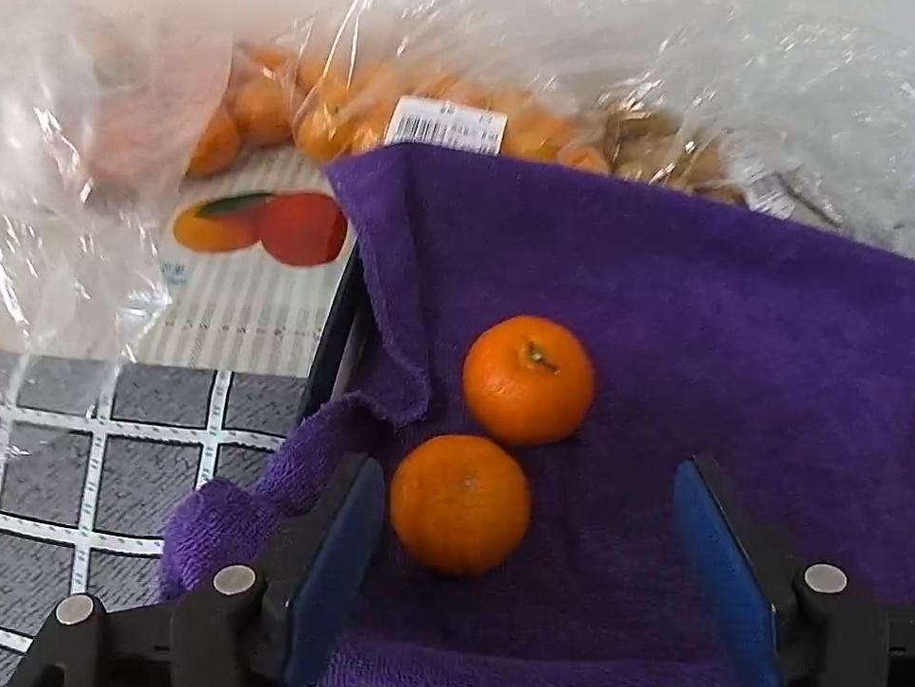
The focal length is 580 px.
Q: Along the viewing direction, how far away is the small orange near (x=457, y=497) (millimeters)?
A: 147
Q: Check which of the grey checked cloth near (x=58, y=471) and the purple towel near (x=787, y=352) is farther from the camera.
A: purple towel
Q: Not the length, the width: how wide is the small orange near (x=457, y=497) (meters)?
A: 0.04
